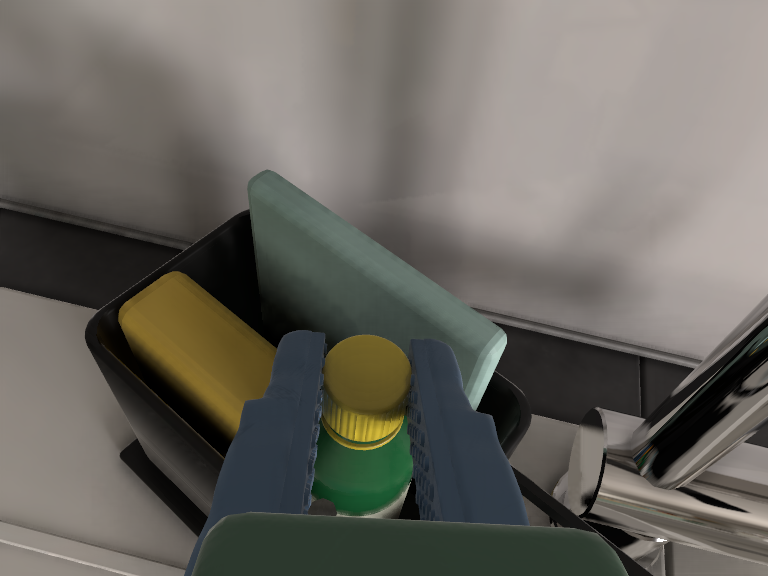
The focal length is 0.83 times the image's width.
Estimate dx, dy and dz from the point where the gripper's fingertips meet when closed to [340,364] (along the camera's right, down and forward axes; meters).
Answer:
(-0.005, -0.002, -0.016)

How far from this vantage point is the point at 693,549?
0.29 meters

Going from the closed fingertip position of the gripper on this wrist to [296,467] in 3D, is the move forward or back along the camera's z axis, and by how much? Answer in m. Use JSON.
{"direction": "back", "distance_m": 0.060}

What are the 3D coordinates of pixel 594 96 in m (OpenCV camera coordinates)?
(0.081, -0.074, 0.246)

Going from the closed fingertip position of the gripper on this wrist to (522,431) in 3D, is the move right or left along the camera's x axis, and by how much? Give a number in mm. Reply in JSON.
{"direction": "right", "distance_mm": 49}

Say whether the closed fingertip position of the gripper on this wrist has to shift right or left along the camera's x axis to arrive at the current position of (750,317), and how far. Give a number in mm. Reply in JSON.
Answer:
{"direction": "right", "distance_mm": 104}

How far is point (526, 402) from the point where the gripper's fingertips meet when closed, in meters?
0.07

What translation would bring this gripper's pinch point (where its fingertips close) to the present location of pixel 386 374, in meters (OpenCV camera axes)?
(0.005, 0.001, -0.016)

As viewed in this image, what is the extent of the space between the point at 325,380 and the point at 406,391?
0.02 metres

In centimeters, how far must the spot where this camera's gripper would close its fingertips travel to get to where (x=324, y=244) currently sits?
4.8

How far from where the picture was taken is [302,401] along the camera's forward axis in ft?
0.42

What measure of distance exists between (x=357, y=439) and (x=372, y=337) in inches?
1.00

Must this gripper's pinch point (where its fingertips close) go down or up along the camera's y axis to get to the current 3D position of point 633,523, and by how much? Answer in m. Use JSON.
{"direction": "down", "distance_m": 0.067}

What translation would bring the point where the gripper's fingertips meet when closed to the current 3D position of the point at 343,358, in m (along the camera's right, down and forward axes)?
(-0.005, -0.003, -0.015)

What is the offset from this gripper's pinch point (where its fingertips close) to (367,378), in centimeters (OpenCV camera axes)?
(0.1, 0.1, -1.7)

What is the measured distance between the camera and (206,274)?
249 mm

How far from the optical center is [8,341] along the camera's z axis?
1.062 feet

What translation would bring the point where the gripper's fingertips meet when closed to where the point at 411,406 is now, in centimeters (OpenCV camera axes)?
(1.1, 0.8, -1.6)

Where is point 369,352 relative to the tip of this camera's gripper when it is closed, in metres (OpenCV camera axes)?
(0.001, -0.004, -0.013)

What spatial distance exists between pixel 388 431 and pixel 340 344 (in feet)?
0.08
